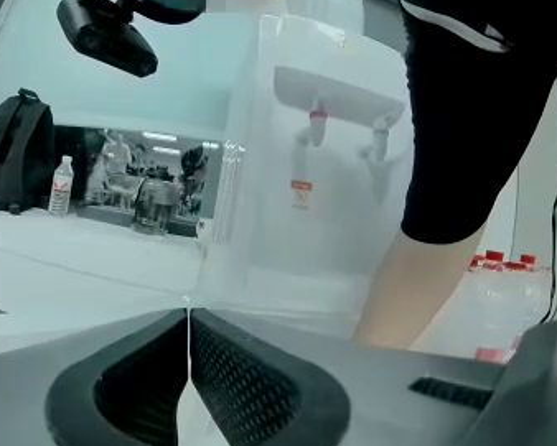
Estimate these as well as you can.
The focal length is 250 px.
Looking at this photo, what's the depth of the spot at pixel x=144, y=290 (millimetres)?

624 mm.

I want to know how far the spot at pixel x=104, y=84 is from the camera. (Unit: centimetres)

82.4 cm.

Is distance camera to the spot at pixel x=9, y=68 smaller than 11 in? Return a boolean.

False

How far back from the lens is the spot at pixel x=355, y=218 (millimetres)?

456 mm.

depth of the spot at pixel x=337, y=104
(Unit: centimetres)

42.7 cm.

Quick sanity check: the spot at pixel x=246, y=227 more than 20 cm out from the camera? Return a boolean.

True

